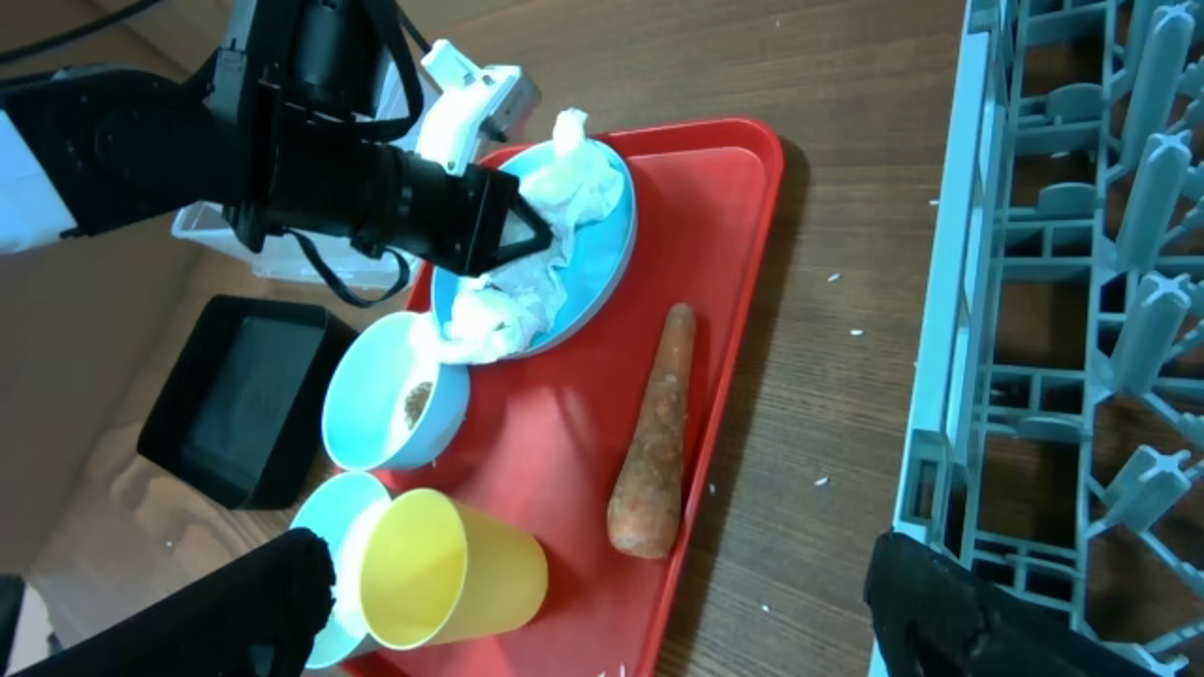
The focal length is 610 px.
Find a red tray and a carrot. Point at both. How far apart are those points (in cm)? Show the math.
Red tray: pixel (533, 457), depth ~ 39.2 cm
Carrot: pixel (646, 499), depth ~ 30.3 cm
Gap in the image plane ~ 6.5 cm
Depth gap = 39.2 - 30.3 = 8.9 cm
Total distance = sqrt(gap in the image plane**2 + depth gap**2) = sqrt(6.5**2 + 8.9**2) = 11.0 cm
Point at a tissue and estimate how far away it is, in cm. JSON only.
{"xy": [508, 301], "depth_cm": 38.9}
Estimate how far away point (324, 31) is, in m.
0.278
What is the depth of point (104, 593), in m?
0.631
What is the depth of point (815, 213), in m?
0.356
